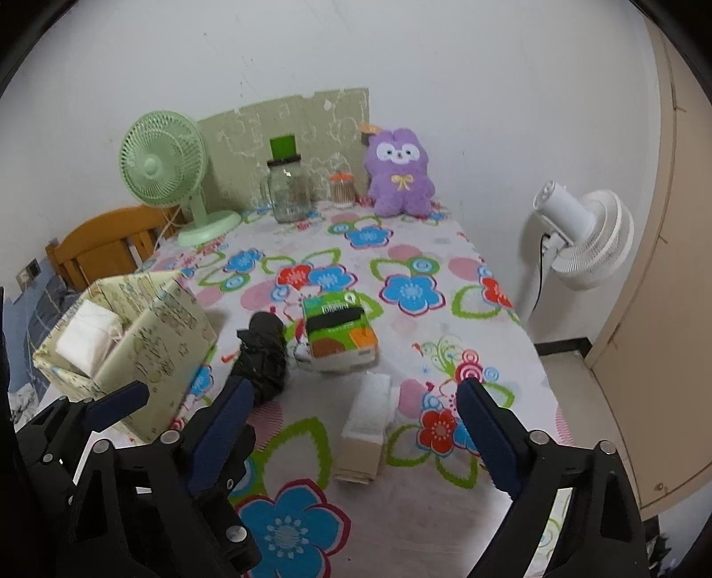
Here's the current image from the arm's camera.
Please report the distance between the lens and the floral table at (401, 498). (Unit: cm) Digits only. 15.5
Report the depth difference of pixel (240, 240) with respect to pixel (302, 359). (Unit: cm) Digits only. 26.9
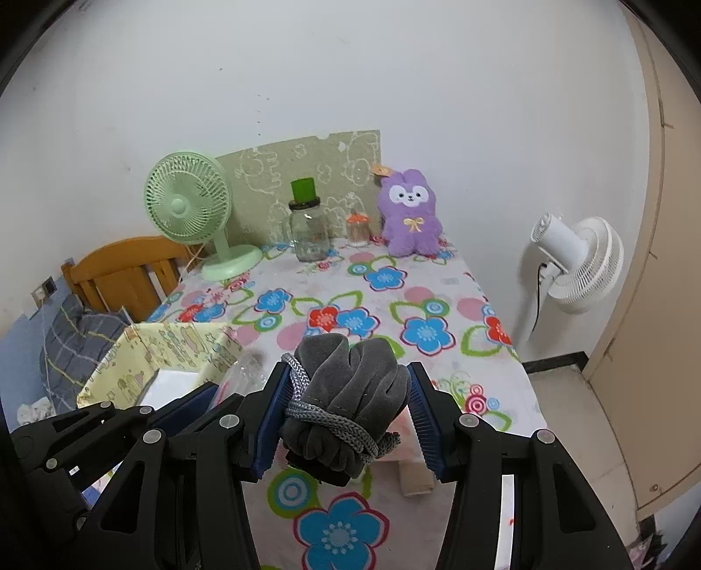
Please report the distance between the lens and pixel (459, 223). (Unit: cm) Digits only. 68.6
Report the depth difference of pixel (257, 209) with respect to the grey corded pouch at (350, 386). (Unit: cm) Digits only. 59.6
